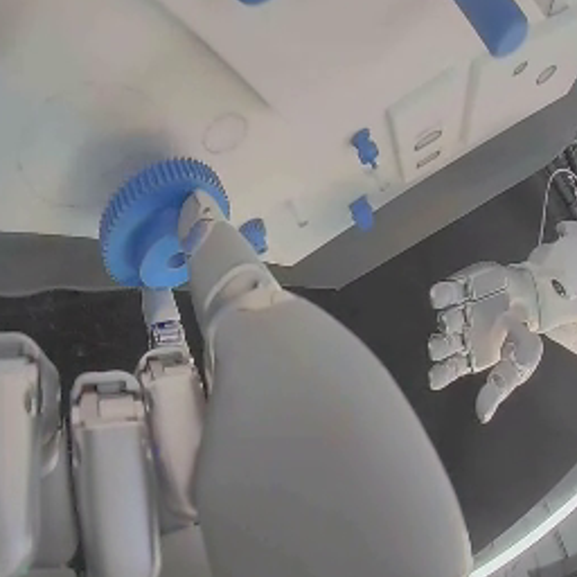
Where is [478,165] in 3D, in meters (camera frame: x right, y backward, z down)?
(0.262, -0.370, -0.139)

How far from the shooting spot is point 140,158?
0.418 ft

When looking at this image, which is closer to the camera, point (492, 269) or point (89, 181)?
point (89, 181)

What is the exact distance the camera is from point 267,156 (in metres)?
0.176

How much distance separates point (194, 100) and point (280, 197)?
0.386 ft

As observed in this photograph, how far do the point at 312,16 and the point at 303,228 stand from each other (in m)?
0.218

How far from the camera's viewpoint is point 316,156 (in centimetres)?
20.1

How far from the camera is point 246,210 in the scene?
22.2 cm

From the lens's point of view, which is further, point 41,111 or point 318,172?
point 318,172

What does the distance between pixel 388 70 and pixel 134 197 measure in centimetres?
13.9

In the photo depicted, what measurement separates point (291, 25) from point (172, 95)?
5.1cm

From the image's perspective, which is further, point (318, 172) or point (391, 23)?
point (318, 172)

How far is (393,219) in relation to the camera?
43.1cm

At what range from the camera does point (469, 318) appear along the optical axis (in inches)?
11.32

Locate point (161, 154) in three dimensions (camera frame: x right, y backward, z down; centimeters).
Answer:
(-5.9, -13.2, -5.3)

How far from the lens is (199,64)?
102 millimetres

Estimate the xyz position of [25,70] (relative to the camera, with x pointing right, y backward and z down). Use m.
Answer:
(-0.078, -0.064, -0.059)

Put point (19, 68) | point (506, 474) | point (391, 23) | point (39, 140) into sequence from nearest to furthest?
1. point (19, 68)
2. point (39, 140)
3. point (391, 23)
4. point (506, 474)

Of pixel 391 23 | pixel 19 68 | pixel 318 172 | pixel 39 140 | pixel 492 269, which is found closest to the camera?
pixel 19 68

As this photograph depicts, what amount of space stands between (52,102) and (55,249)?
0.297ft

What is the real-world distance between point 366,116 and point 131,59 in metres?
0.141

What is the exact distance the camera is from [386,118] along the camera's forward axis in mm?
193

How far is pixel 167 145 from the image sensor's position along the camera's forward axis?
13.0 centimetres
